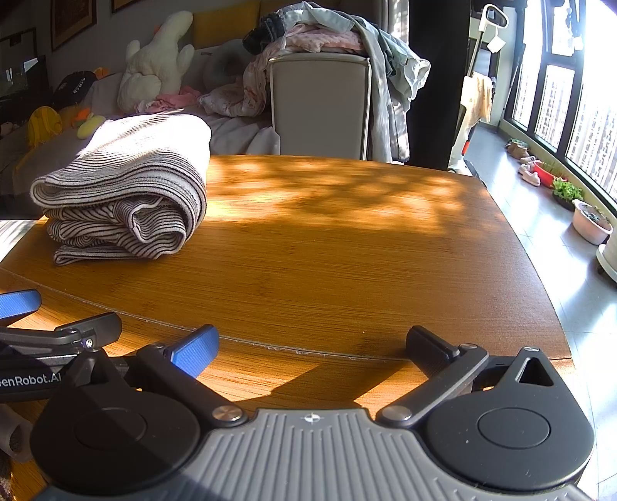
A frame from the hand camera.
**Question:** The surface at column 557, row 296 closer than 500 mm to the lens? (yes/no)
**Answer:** no

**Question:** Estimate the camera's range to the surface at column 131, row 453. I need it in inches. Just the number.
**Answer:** 1.5

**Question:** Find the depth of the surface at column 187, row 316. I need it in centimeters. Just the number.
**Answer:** 16.7

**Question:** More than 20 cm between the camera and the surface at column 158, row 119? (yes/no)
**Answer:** yes

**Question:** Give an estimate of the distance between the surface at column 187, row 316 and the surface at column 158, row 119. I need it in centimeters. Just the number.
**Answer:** 22.8

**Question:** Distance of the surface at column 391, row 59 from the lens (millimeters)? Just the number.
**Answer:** 677

